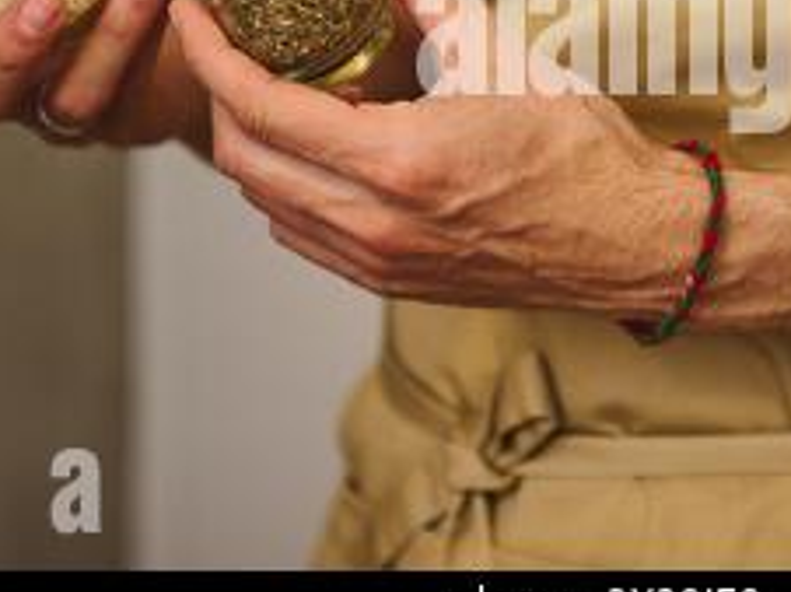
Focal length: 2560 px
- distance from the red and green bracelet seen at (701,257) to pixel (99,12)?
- Somewhere around 222 millimeters.
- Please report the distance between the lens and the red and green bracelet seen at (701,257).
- Looks like 828 millimeters.
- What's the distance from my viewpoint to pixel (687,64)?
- 925 millimeters from the camera.
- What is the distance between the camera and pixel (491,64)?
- 799 millimeters.
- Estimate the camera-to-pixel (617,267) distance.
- 824 millimeters from the camera.
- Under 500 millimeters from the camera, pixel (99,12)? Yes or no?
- No.
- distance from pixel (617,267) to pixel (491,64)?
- I'd say 80 millimeters.
